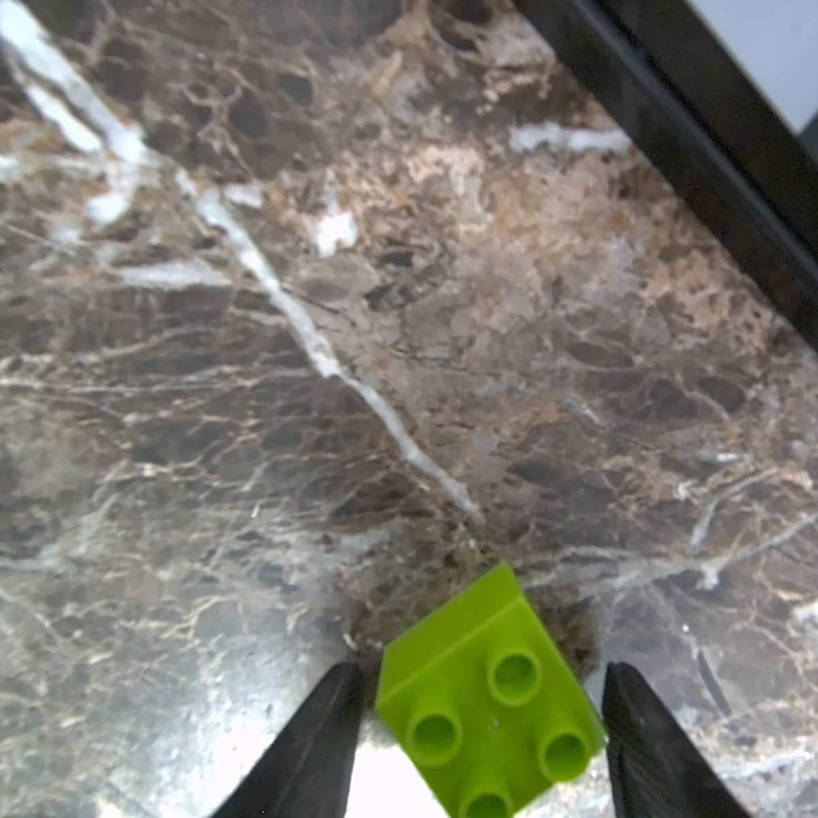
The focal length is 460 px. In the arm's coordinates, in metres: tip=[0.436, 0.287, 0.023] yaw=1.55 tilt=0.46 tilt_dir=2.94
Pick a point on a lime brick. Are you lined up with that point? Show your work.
Lime brick: pixel (488, 702)
Spot straight below the gripper: (480, 682)
Gap right in the image ≈ 0.000 m
Gap up in the image ≈ 0.004 m
Image right, in the arm's axes = (cos(yaw), sin(yaw)) = (cos(1.55), sin(1.55)) = (0.021, 1.000)
Image up, in the arm's axes = (-sin(yaw), cos(yaw)) = (-1.000, 0.021)
Move = gap right * image right + gap up * image up = 0.000 * (0.021, 1.000) + 0.004 * (-1.000, 0.021) = (-0.004, 0.000) m
Target = tip + move = (0.436, 0.287) + (-0.004, 0.000) = (0.432, 0.287) m
Distance to move = sqrt((-0.004)^2 + 0.000^2) = 0.004 m
Lined up (within 0.02 m)? 0.004 < 0.02, so yes
